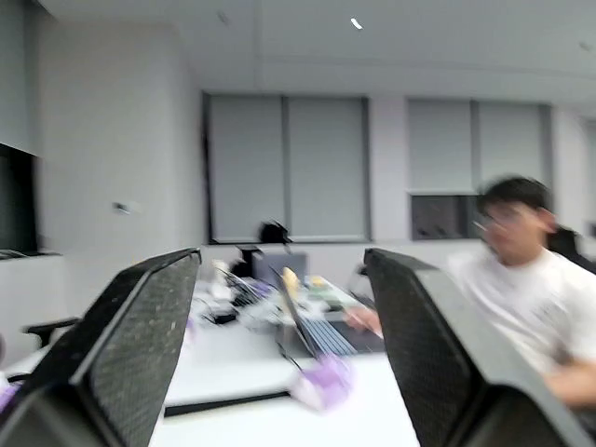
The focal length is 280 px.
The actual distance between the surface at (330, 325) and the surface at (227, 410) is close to 50.1 cm.
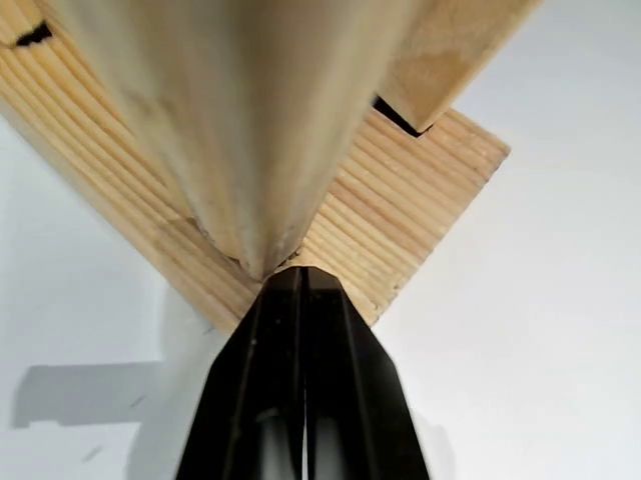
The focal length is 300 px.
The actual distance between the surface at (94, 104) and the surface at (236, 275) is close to 9.5 cm.
